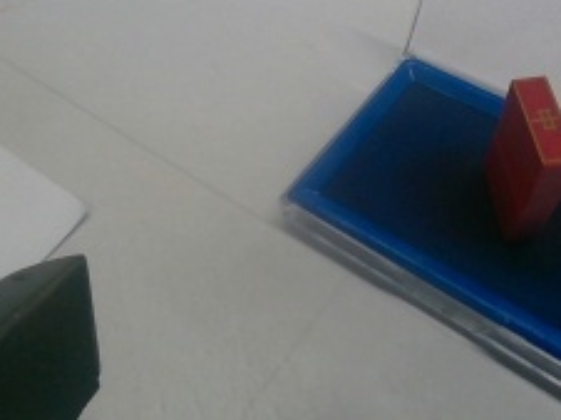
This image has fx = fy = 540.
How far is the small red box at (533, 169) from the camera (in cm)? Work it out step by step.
Physical size: about 4.0 cm
Opposite edges: (511, 89), (547, 218)
Size in the image = sqrt((547 - 511)^2 + (218 - 89)^2) = 134 px
Depth = focal length * physical size / size in the image = 540 * 4.0 / 134 = 16.1 cm
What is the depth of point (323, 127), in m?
0.230
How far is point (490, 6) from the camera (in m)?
0.259
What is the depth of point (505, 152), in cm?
17.1
